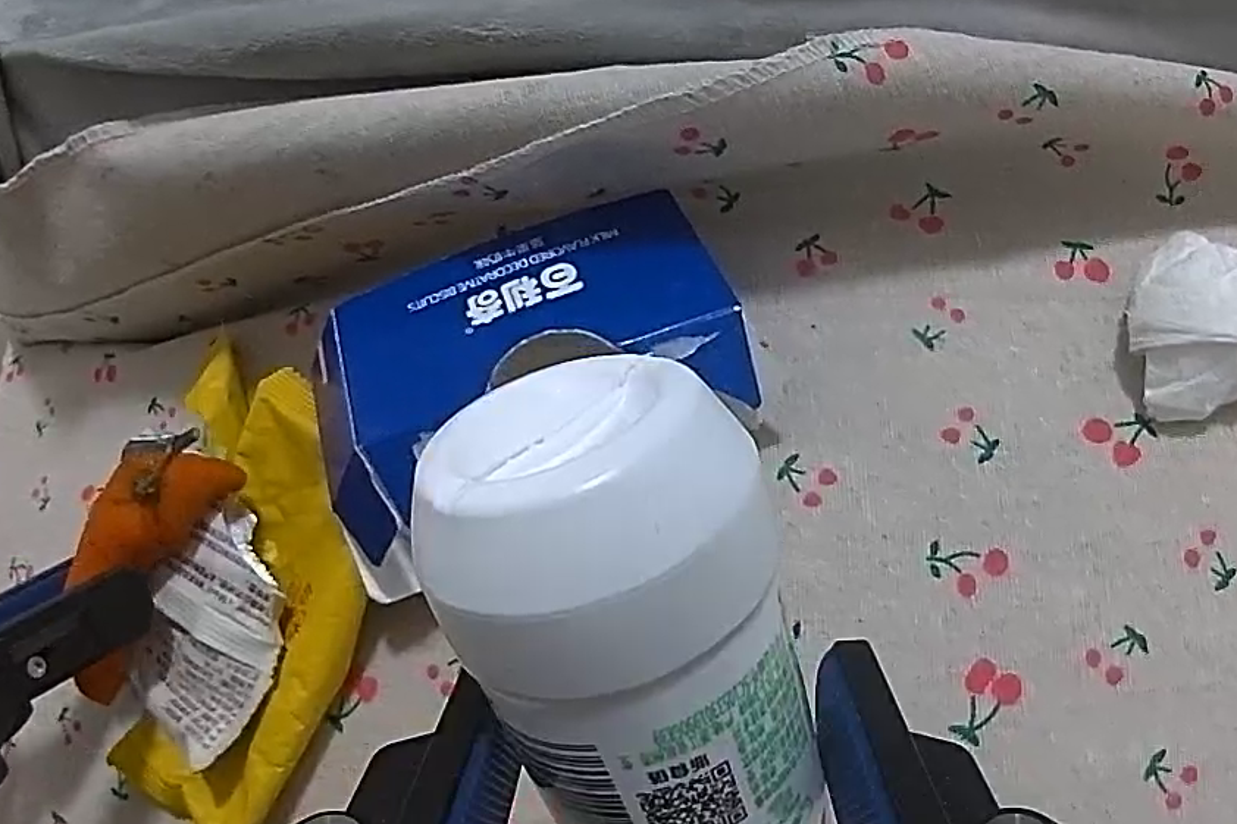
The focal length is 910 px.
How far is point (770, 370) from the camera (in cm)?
21.5
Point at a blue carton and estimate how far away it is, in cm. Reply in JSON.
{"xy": [623, 275], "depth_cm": 20.7}
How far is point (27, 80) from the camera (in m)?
0.191
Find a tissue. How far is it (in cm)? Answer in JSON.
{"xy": [1211, 348], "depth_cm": 17.1}
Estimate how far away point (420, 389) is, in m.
0.195
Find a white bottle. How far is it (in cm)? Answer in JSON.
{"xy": [598, 547], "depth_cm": 7.8}
